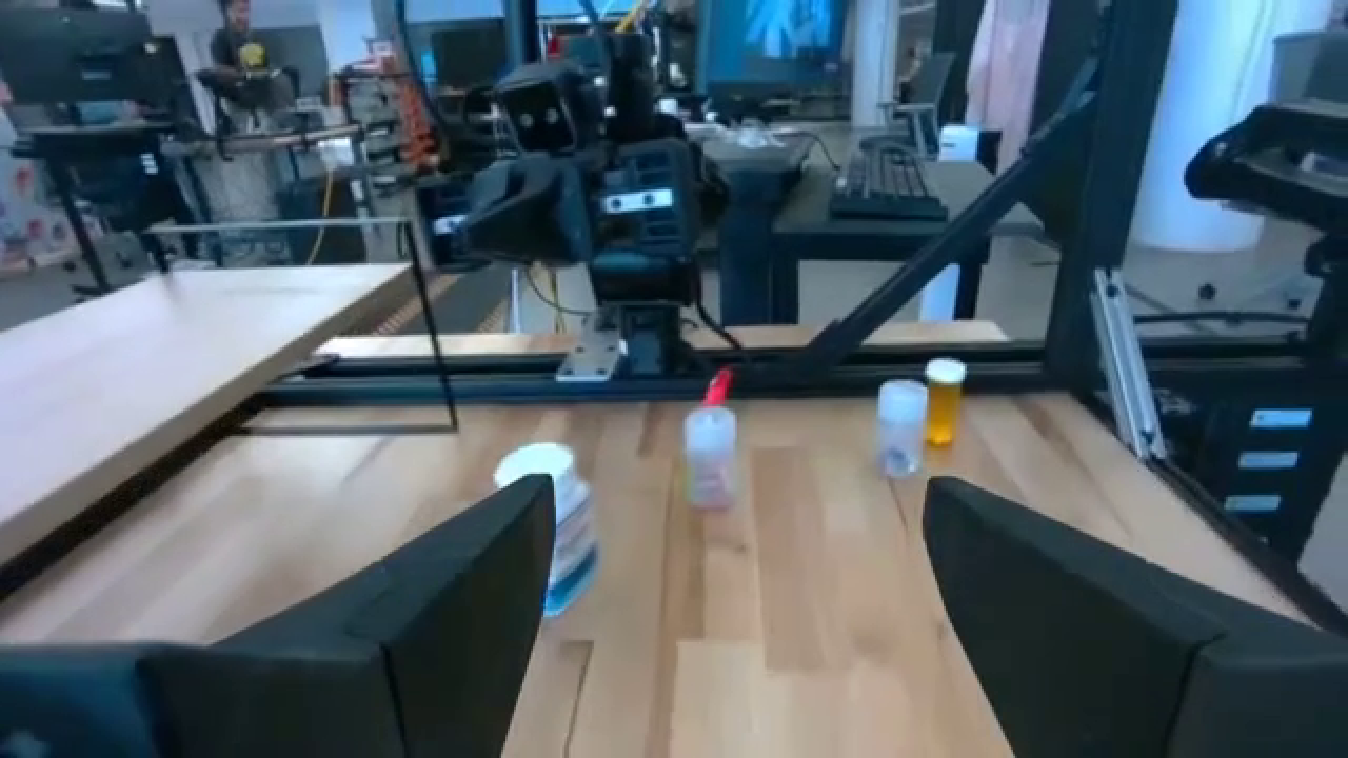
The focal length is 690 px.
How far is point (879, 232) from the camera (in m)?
0.897
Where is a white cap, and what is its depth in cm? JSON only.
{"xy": [948, 369], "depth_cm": 49.5}
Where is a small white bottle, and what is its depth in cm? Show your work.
Location: (900, 413)
Edge pixels: (901, 380), (901, 476)
Size in the image = 476 − 380 = 96 px
Real size ≈ 6.9 cm
Depth = focal length × real size ÷ size in the image = 690 × 6.9 ÷ 96 = 49.6 cm
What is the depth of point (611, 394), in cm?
60.1
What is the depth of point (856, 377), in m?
0.586
